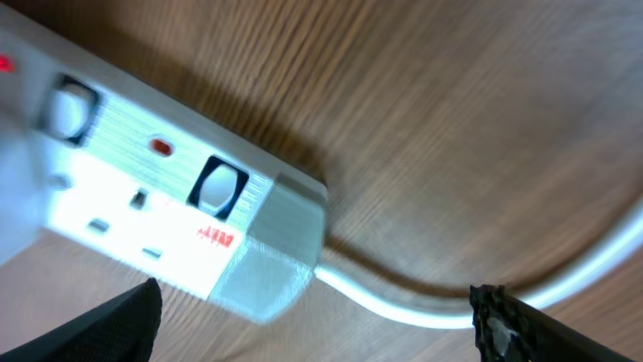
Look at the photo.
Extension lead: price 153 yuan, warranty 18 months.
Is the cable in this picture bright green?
No, the cable is white.
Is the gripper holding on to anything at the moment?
No, its two dark fingers are apart with nothing gripped between them.
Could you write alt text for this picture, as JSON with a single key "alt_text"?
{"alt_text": "A white power strip with switches and a white cable on a brown wooden surface, with two black gripper fingertips at the bottom edge."}
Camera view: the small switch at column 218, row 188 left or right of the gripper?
left
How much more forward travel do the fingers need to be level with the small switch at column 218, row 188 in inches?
1.2
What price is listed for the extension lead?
153 yuan
